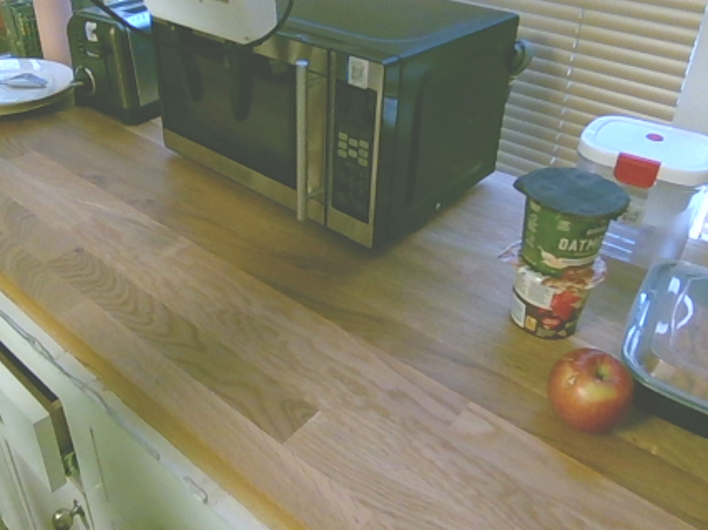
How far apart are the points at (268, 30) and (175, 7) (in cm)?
13.5
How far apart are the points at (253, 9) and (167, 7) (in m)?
0.152
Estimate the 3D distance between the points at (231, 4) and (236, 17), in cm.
1.3
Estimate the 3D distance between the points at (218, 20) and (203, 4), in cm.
2.7
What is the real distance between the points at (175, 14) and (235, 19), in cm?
11.3
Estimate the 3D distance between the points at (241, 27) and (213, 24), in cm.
5.0
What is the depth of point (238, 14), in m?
0.637
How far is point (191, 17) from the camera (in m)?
0.703
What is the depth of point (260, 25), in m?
0.638
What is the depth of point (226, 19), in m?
0.656
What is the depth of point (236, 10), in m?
0.637
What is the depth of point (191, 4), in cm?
69.3
